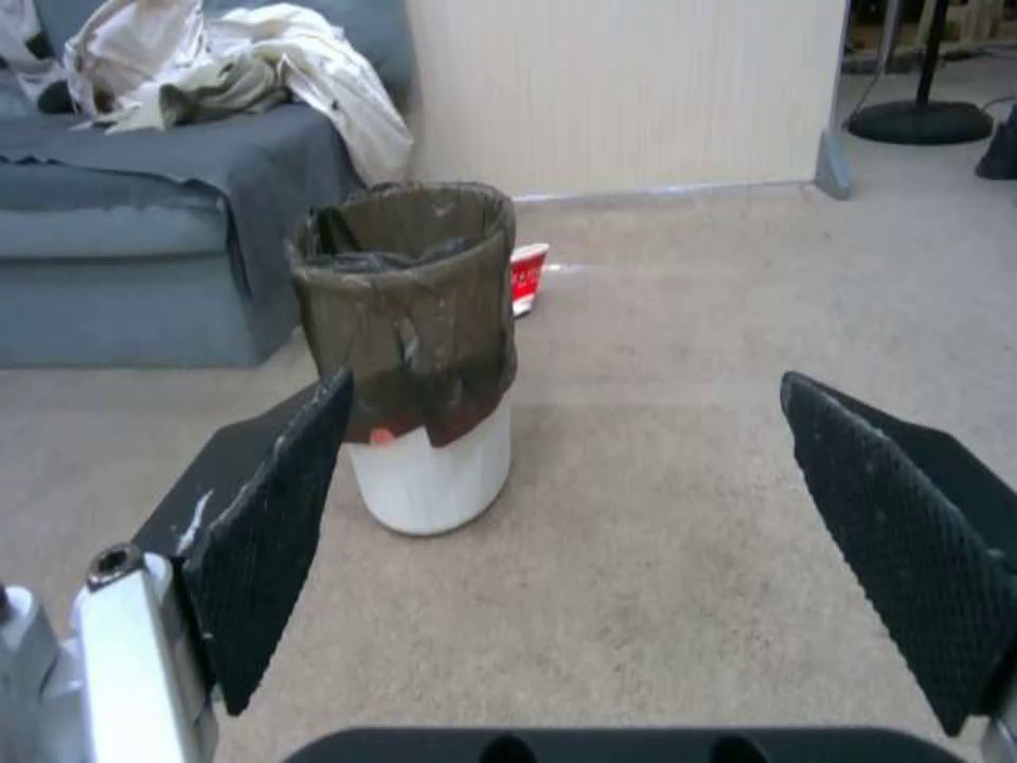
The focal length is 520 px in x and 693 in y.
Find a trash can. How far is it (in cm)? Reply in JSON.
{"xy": [400, 271], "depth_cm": 44.3}
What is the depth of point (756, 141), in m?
1.371
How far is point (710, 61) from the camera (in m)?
1.315
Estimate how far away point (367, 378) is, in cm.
48.4
